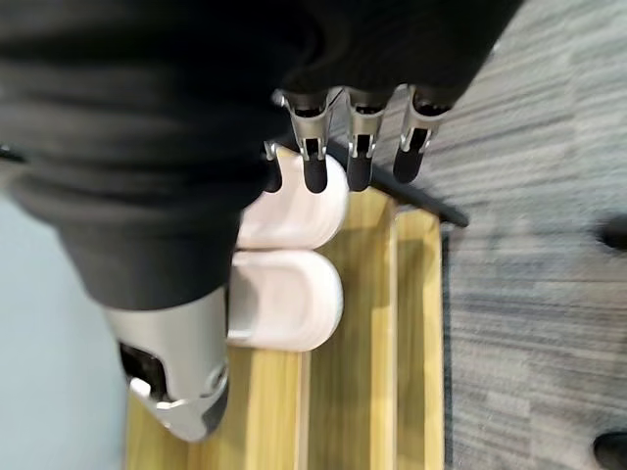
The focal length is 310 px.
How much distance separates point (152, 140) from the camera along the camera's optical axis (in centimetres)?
4.5

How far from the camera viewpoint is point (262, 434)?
0.948 ft

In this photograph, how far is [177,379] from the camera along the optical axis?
0.234 feet

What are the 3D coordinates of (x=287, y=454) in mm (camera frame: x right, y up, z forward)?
(-12, -174, 262)

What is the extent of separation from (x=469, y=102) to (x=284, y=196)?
50.4 cm

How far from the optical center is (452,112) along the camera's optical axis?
0.582 metres

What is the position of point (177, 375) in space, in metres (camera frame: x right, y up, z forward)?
(-0.029, -0.029, 0.071)

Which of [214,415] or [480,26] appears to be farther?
[214,415]

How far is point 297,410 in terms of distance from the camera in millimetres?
259

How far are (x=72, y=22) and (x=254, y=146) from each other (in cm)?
2.9

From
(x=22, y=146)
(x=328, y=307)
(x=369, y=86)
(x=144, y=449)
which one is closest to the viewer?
(x=22, y=146)

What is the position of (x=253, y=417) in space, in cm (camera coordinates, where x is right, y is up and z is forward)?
(-4.7, -16.3, 30.0)

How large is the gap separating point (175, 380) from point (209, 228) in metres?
0.039

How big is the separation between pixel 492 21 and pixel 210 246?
2.69 inches

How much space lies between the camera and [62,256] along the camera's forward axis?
30.3cm

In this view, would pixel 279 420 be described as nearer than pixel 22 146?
No

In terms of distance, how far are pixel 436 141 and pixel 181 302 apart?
25.57 inches

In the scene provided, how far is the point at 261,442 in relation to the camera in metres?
0.289

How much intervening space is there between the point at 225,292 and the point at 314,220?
0.525 ft

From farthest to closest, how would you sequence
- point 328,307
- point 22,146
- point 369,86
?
1. point 328,307
2. point 369,86
3. point 22,146

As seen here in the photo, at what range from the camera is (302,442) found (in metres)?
0.258

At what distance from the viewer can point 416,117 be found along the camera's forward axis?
133mm

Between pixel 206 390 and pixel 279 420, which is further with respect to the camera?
pixel 279 420
